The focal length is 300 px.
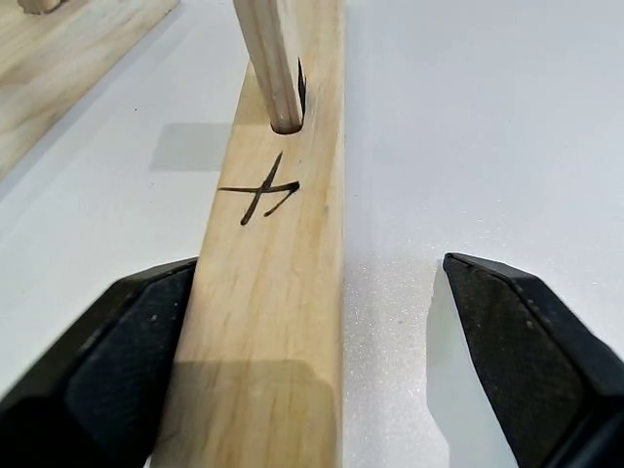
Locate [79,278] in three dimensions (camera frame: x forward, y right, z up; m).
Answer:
(0.105, -0.087, -0.011)

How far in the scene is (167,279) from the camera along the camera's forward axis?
0.240ft

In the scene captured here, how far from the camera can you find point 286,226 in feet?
0.269

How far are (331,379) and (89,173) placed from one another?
134mm

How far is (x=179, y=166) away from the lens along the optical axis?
0.126 m

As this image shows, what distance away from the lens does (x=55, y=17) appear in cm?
13.3

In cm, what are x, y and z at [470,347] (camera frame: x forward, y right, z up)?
(8.7, 4.3, -2.9)

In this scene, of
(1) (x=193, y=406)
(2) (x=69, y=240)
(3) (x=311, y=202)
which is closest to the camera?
(1) (x=193, y=406)

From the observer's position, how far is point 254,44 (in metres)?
0.076

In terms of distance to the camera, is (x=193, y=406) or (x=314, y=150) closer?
(x=193, y=406)

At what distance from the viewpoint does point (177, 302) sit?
0.077 meters

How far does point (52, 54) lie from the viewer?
0.431ft

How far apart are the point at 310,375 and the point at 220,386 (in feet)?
0.064

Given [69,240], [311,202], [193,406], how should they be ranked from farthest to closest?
[69,240], [311,202], [193,406]

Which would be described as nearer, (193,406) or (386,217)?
(193,406)

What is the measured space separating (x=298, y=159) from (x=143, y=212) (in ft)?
0.224

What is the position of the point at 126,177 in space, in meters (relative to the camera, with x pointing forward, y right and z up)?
(0.124, -0.083, 0.029)

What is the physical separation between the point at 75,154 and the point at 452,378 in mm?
174

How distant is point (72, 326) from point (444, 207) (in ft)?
0.365

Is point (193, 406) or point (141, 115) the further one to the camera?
point (141, 115)

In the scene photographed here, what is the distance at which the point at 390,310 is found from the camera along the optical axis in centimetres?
9.5

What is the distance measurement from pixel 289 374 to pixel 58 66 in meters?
0.174

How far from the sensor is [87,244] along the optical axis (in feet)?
0.365
